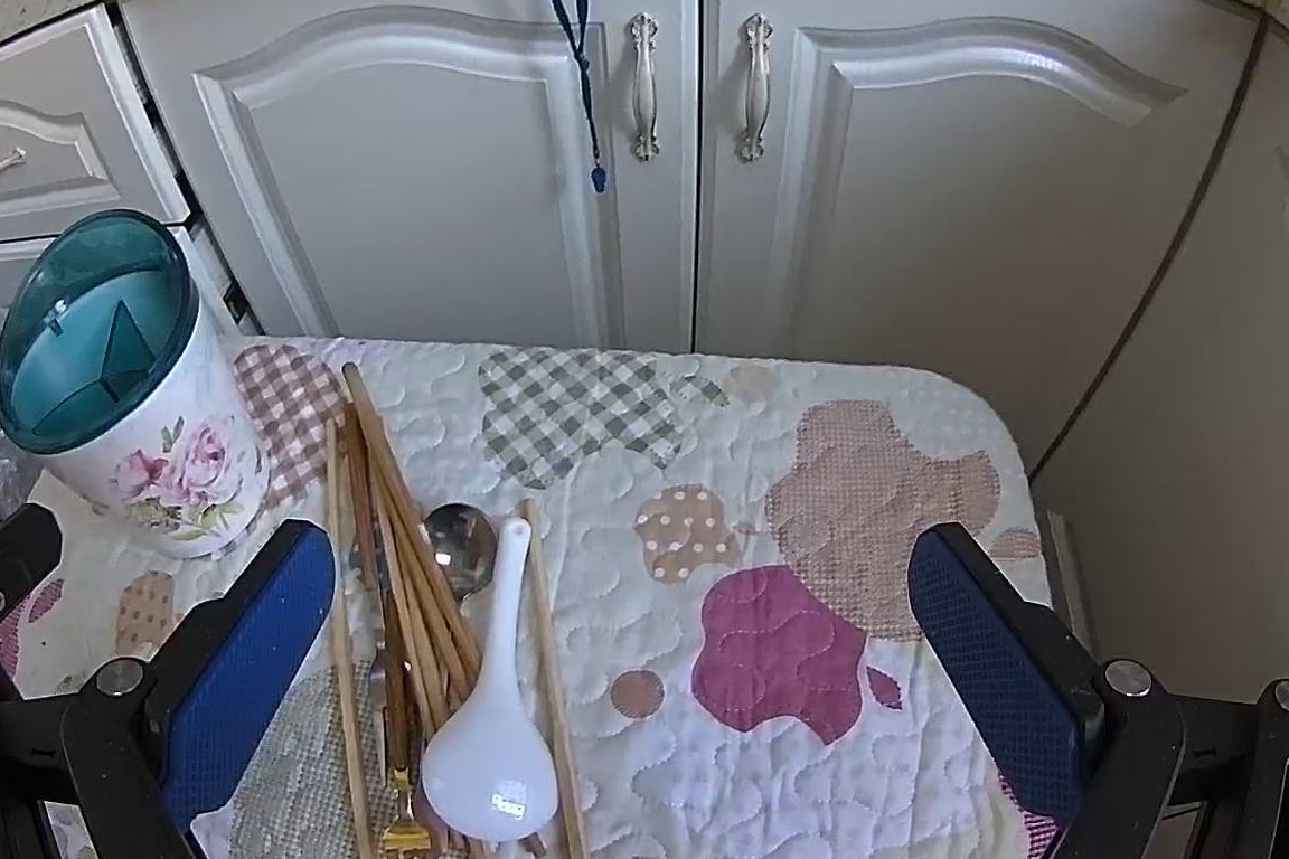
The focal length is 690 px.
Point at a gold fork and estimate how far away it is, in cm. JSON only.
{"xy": [406, 839], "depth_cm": 19.9}
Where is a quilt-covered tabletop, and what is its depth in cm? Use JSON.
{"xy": [828, 425], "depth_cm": 34.1}
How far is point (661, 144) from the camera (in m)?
0.474
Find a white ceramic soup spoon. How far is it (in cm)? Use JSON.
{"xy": [490, 749], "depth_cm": 22.6}
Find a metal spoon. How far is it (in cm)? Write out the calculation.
Position in the image: (459, 543)
Edge pixels: (445, 504), (486, 586)
Apparent span = √((486 − 445)² + (586 − 504)²) = 92 px
Real span ≈ 4.2 cm
Depth = focal length × real span / apparent span = 690 × 4.2 / 92 = 31.5 cm
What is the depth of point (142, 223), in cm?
27.2
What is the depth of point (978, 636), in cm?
8.1
